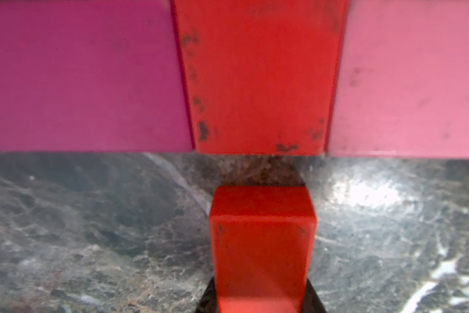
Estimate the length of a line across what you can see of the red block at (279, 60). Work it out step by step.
Actual size ≈ 2.9 cm
Endpoints: (183, 60), (337, 60)
Size in the image = 337 − 183 = 154 px
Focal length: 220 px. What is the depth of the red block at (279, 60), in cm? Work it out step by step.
Depth = focal length × actual size / size in the image = 220 × 2.9 / 154 = 4.1 cm
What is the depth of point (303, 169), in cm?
6.9
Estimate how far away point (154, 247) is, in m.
0.089
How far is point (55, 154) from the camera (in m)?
0.071
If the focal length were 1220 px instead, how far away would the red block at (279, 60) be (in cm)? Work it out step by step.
Depth = focal length × actual size / size in the image = 1220 × 2.9 / 154 = 23.0 cm
